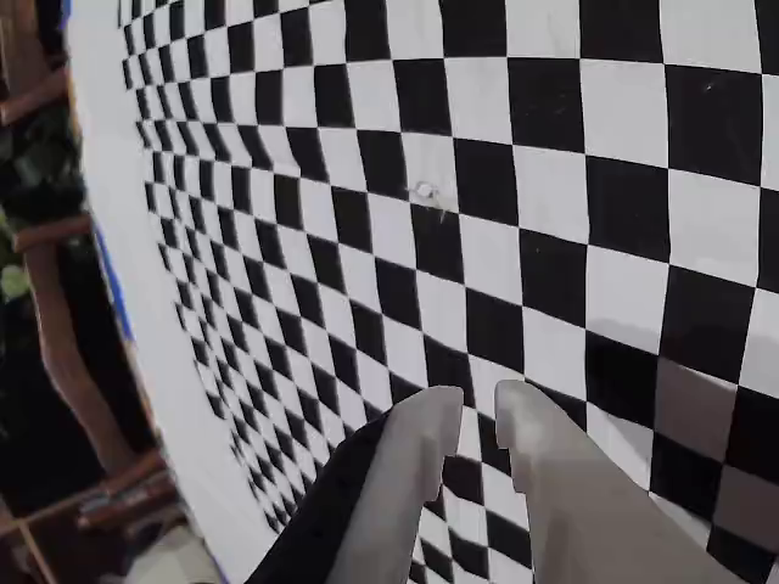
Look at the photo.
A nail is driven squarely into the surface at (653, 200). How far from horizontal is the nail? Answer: 90 degrees
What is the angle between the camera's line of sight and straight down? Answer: 57 degrees
